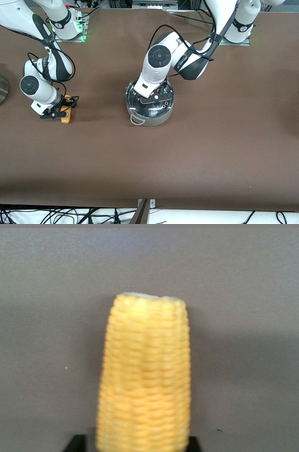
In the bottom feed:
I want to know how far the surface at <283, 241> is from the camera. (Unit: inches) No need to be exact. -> 6 in
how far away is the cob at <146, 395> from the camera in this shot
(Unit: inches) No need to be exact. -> 5 in
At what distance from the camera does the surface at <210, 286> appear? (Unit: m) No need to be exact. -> 0.15 m
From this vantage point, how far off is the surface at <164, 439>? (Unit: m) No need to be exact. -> 0.13 m
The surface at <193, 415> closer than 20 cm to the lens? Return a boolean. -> True
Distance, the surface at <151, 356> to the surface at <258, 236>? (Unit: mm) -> 90 mm
